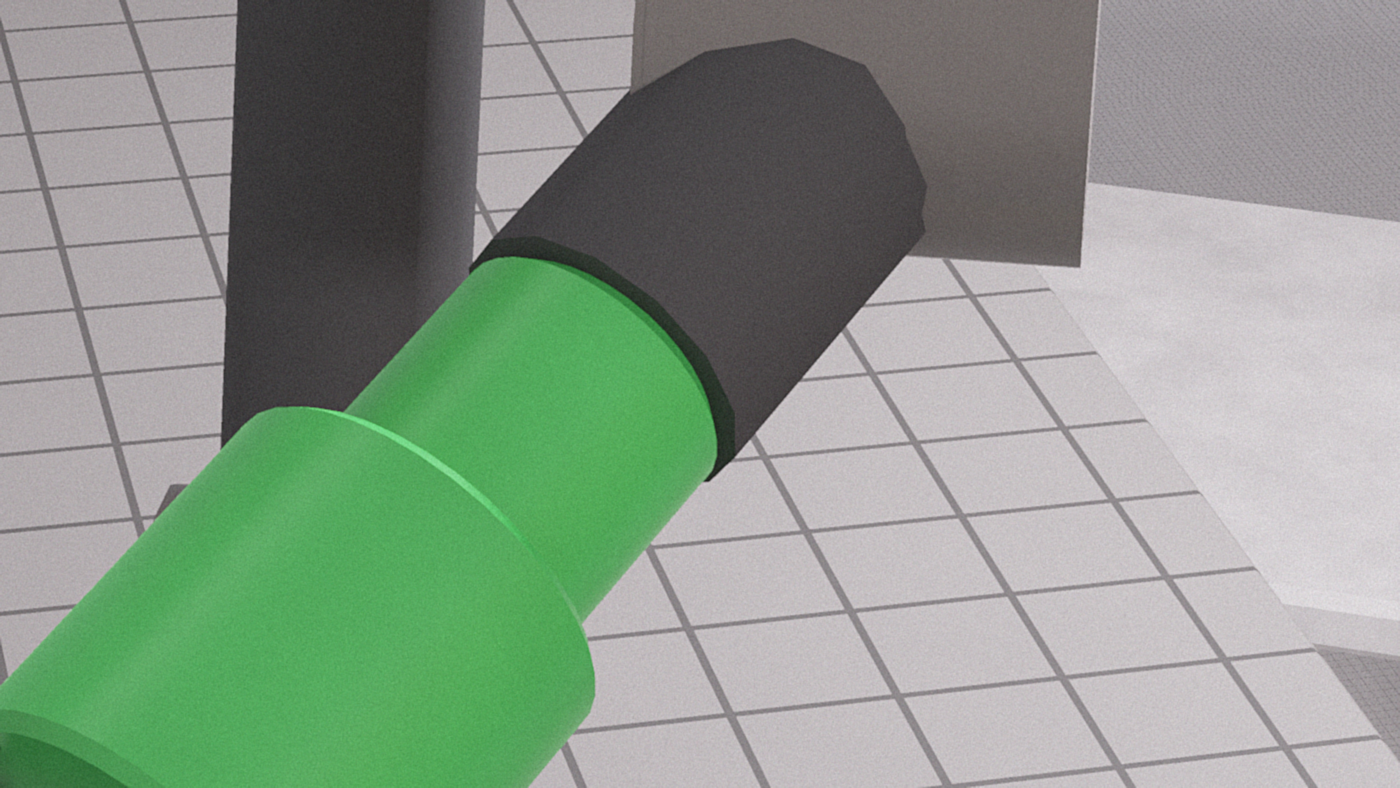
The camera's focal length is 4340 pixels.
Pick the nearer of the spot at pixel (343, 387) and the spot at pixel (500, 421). The spot at pixel (500, 421), I think.
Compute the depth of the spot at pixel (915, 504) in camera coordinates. Maybe 1.21 m.
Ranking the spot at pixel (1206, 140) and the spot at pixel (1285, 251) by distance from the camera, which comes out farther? My answer is the spot at pixel (1206, 140).
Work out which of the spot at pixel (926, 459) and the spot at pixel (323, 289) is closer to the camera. The spot at pixel (323, 289), I think.
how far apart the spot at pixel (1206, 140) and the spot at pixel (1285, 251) Roughly 1.29 m.
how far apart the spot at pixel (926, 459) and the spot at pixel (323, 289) Estimated: 0.45 m.
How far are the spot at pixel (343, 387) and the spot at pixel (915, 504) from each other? ~0.43 m
